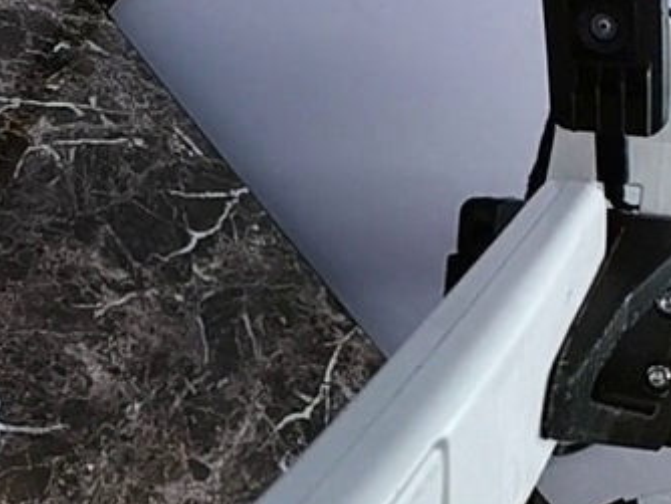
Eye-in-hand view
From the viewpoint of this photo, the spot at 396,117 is 686 mm away.
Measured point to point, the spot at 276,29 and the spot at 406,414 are 676 mm apart.
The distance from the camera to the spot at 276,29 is 710 mm.
